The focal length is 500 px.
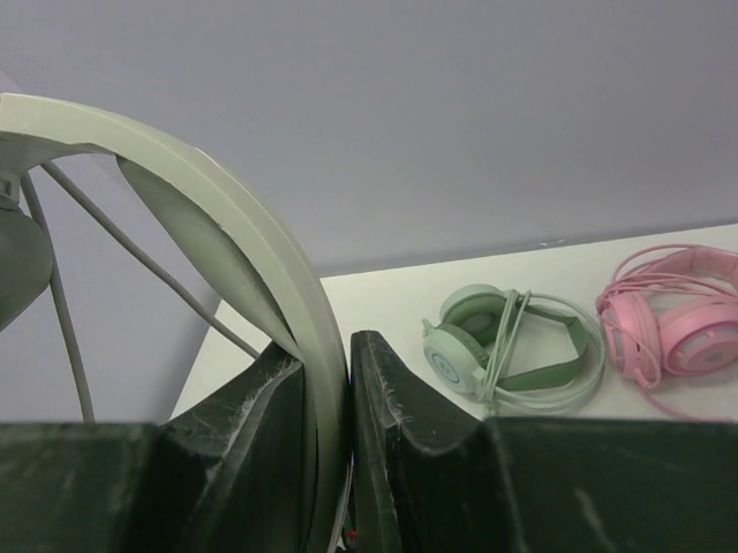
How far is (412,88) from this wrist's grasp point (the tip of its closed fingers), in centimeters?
57.6

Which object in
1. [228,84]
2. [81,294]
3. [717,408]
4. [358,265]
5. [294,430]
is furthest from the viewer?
[358,265]

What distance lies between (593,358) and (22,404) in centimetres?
82.4

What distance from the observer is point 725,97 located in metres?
0.59

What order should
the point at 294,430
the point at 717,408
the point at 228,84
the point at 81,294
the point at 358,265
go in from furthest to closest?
the point at 358,265, the point at 81,294, the point at 228,84, the point at 717,408, the point at 294,430

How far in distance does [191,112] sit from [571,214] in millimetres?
600

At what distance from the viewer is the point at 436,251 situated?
0.90 m

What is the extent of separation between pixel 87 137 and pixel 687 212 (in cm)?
81.2

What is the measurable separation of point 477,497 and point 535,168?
743mm

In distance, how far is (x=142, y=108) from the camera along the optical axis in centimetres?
76.4

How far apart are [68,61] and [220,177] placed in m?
0.80

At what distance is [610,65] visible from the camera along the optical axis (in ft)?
1.93

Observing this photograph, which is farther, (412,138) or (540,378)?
(412,138)

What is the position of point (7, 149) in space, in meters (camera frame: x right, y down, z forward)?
(-0.092, -0.033, 0.121)

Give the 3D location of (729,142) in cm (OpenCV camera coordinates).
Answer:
(44.3, -16.6, 63.7)

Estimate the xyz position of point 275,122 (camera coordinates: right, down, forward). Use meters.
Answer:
(-0.141, -0.230, 0.739)

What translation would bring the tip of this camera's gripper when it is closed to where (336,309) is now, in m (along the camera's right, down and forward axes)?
(-0.051, 0.043, 0.790)

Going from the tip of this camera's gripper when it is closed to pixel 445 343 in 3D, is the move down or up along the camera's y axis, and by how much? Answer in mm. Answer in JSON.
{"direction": "down", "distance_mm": 72}

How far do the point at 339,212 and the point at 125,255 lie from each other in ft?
1.36

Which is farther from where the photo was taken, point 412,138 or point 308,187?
point 308,187

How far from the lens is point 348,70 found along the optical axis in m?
0.65

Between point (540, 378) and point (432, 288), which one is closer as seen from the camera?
point (540, 378)

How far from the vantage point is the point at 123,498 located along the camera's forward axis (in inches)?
1.16

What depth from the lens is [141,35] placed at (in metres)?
0.66

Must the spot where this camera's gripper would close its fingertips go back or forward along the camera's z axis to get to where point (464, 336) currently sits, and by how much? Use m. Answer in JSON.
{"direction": "forward", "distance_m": 0.523}

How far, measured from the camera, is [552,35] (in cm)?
57.2

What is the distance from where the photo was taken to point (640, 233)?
0.78 meters
